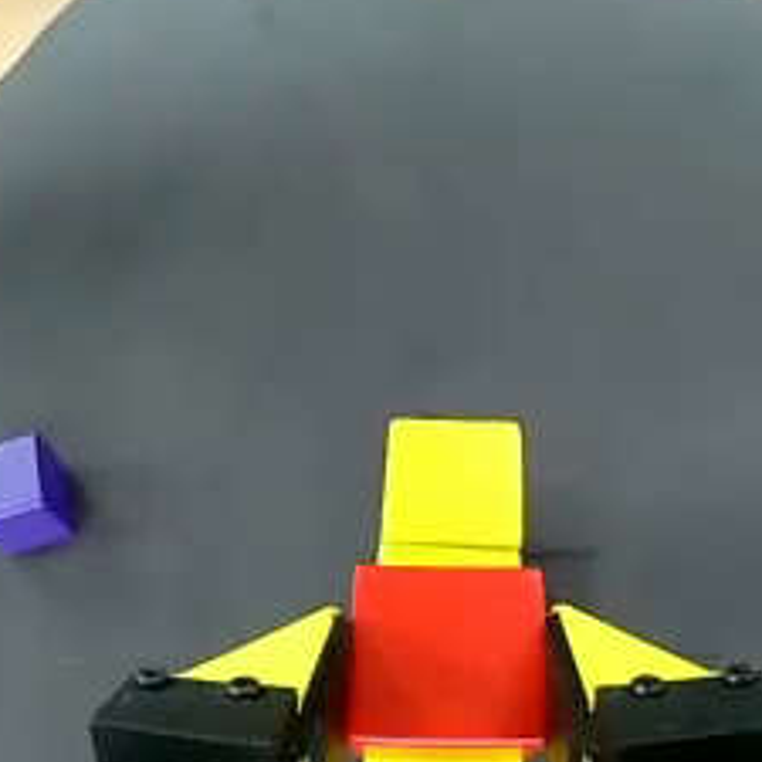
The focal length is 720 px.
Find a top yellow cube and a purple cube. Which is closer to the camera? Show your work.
Top yellow cube: pixel (455, 475), depth: about 15.6 cm
Purple cube: pixel (18, 482), depth: about 20.9 cm
Compare the depths: 15.6 < 20.9
Closer to the camera: top yellow cube
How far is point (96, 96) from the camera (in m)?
0.390
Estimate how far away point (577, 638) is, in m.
0.098
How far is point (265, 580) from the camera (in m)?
0.225
